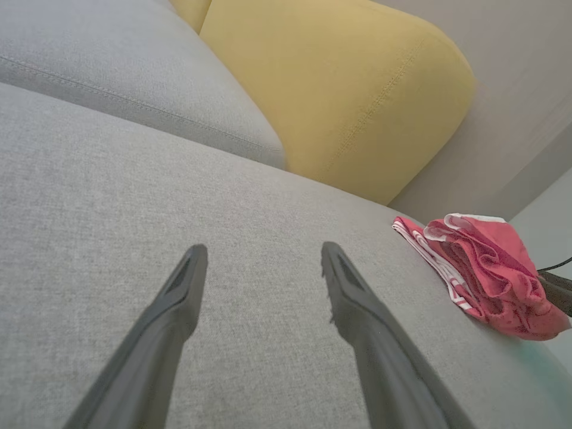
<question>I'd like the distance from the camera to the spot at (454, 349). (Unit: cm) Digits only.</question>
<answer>26.2</answer>
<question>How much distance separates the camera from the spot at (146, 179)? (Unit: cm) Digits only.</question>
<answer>20.8</answer>
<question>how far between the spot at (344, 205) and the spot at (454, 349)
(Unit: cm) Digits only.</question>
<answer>20.7</answer>
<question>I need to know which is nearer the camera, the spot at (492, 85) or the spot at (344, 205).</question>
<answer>spot at (344, 205)</answer>
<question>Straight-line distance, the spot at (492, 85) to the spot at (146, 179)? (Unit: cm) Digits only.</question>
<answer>80.7</answer>
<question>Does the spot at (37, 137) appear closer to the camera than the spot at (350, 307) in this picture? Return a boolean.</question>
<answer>False</answer>
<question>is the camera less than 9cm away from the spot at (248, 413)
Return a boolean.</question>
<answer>False</answer>
